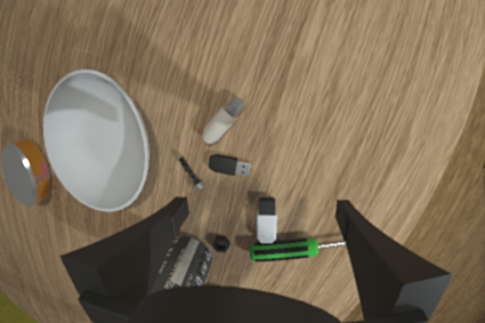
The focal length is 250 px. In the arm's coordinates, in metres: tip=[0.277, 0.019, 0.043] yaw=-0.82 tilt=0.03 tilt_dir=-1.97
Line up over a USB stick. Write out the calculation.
USB stick: at (228, 164)
Going straight down, the gripper lands at: (266, 160)
Gap right in the image ~ -0.032 m
Gap up in the image ~ -0.002 m
Image right, in the arm's axes = (cos(yaw), sin(yaw)) = (cos(-0.82), sin(-0.82)) = (0.682, -0.731)
Image up, in the arm's axes = (-sin(yaw), cos(yaw)) = (0.731, 0.682)
Move = gap right * image right + gap up * image up = -0.032 * (0.682, -0.731) + (-0.002) * (0.731, 0.682) = (-0.023, 0.022) m
Target = tip + move = (0.277, 0.019) + (-0.023, 0.022) = (0.254, 0.041) m
Length of the move = sqrt((-0.023)**2 + 0.022**2) = 0.032 m
Lined up already (within 0.02 m)? 0.032 >= 0.02, so no
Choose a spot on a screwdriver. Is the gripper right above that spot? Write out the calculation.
Screwdriver: at (289, 249)
Going straight down, the gripper lands at: (266, 160)
Gap right in the image ~ 0.022 m
Gap up in the image ~ -0.083 m
Image right, in the arm's axes = (cos(yaw), sin(yaw)) = (cos(-0.82), sin(-0.82)) = (0.682, -0.731)
Image up, in the arm's axes = (-sin(yaw), cos(yaw)) = (0.731, 0.682)
Move = gap right * image right + gap up * image up = 0.022 * (0.682, -0.731) + (-0.083) * (0.731, 0.682) = (-0.046, -0.073) m
Target = tip + move = (0.277, 0.019) + (-0.046, -0.073) = (0.231, -0.054) m
Length of the move = sqrt((-0.046)**2 + (-0.073)**2) = 0.086 m
Lined up (within 0.02 m)? 0.086 >= 0.02, so no
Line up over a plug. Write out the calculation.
Plug: at (223, 120)
Going straight down, the gripper lands at: (266, 160)
Gap right in the image ~ -0.032 m
Gap up in the image ~ 0.038 m
Image right, in the arm's axes = (cos(yaw), sin(yaw)) = (cos(-0.82), sin(-0.82)) = (0.682, -0.731)
Image up, in the arm's axes = (-sin(yaw), cos(yaw)) = (0.731, 0.682)
Move = gap right * image right + gap up * image up = -0.032 * (0.682, -0.731) + 0.038 * (0.731, 0.682) = (0.006, 0.049) m
Target = tip + move = (0.277, 0.019) + (0.006, 0.049) = (0.283, 0.068) m
Length of the move = sqrt(0.006**2 + 0.049**2) = 0.049 m
Lined up already (within 0.02 m)? 0.049 >= 0.02, so no
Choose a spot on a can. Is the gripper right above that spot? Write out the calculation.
Can: at (25, 171)
Going straight down, the gripper lands at: (266, 160)
Gap right in the image ~ -0.281 m
Gap up in the image ~ -0.009 m
Image right, in the arm's axes = (cos(yaw), sin(yaw)) = (cos(-0.82), sin(-0.82)) = (0.682, -0.731)
Image up, in the arm's axes = (-sin(yaw), cos(yaw)) = (0.731, 0.682)
Move = gap right * image right + gap up * image up = -0.281 * (0.682, -0.731) + (-0.009) * (0.731, 0.682) = (-0.198, 0.199) m
Target = tip + move = (0.277, 0.019) + (-0.198, 0.199) = (0.079, 0.218) m
Length of the move = sqrt((-0.198)**2 + 0.199**2) = 0.281 m
Lined up (within 0.02 m)? 0.281 >= 0.02, so no
